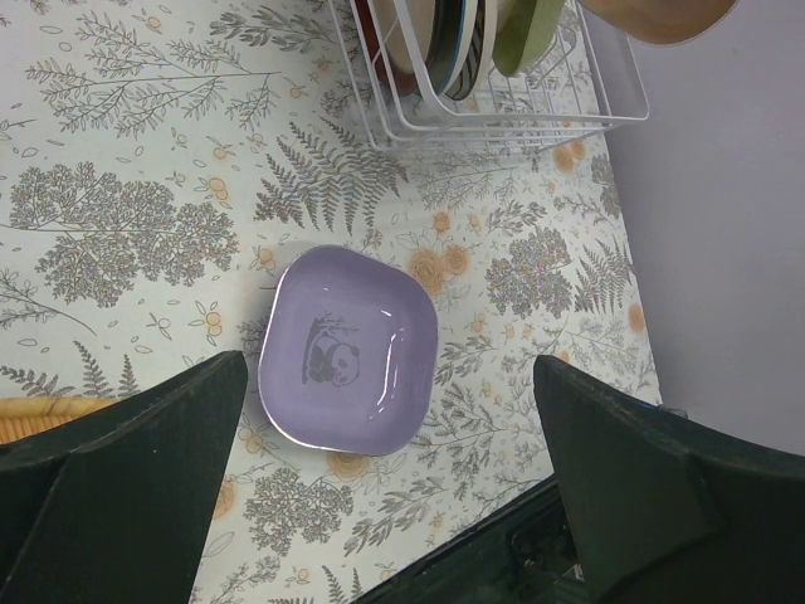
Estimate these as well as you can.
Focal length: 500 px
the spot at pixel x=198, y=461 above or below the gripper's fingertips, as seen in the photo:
below
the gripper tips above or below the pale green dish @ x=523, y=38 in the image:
below
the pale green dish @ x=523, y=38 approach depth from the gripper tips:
0.312m
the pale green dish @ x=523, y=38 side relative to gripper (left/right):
right
